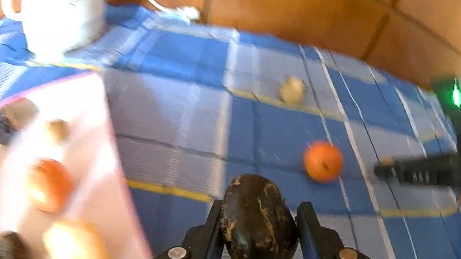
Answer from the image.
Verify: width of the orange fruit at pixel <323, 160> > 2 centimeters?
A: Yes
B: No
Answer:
A
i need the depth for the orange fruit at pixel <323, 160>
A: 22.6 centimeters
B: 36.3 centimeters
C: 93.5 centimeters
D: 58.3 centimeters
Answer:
A
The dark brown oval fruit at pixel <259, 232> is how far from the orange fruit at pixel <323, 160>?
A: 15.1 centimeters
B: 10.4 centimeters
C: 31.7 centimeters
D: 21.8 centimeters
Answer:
A
